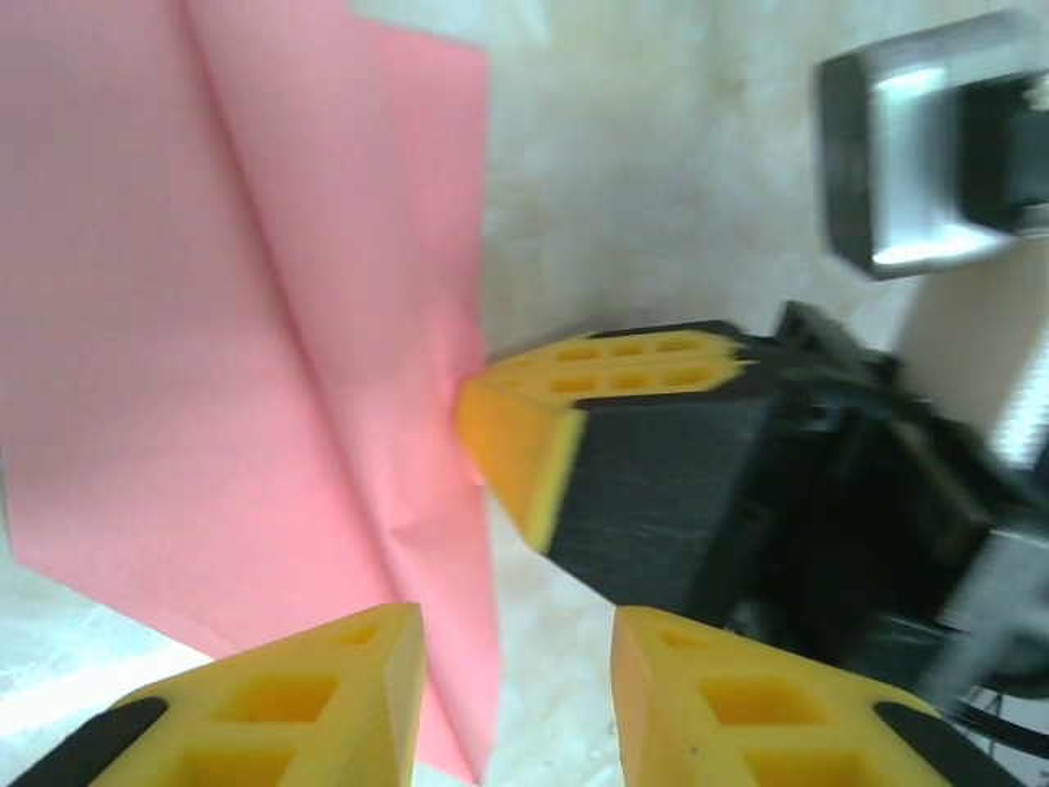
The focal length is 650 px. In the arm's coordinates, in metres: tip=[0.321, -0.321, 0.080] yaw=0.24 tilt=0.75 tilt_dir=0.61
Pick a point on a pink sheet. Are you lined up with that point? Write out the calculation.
Pink sheet: pixel (241, 195)
Going straight down, the gripper lands at: (323, 506)
Error right in the picture ≈ -0.013 m
Error up in the picture ≈ 0.066 m
Picture right, in the arm's axes = (cos(yaw), sin(yaw)) = (cos(0.24), sin(0.24)) = (0.971, 0.238)
Picture up, in the arm's axes = (-sin(yaw), cos(yaw)) = (-0.238, 0.971)
Move = error right × picture right + error up × picture up = -0.013 × (0.971, 0.238) + 0.066 × (-0.238, 0.971) = (-0.028, 0.061) m
Target = tip + move = (0.321, -0.321) + (-0.028, 0.061) = (0.293, -0.260) m
Distance to move = √((-0.028)² + 0.061²) = 0.067 m
Lined up (within 0.02 m)? 0.067 ≥ 0.02, so no
